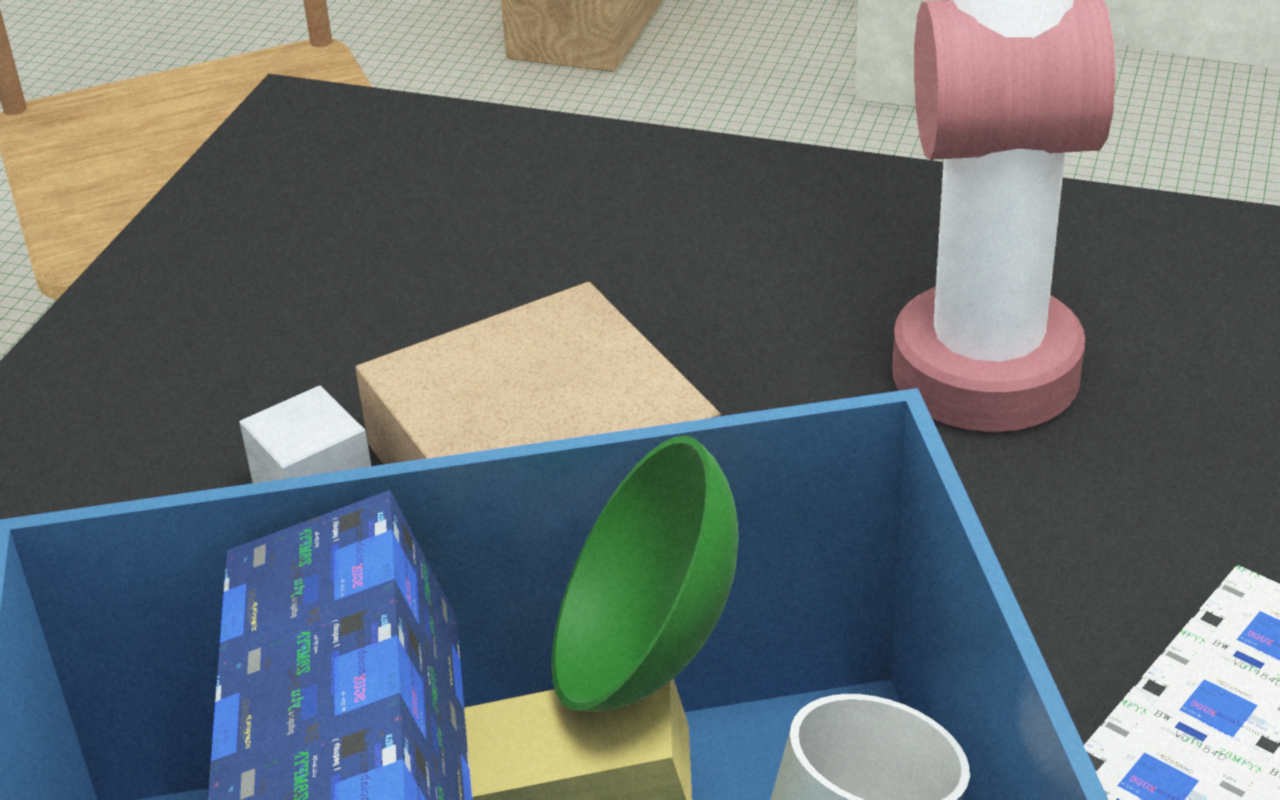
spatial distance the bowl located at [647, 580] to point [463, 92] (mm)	2580
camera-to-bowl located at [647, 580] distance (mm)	796
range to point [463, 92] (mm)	3291
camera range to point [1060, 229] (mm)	1217
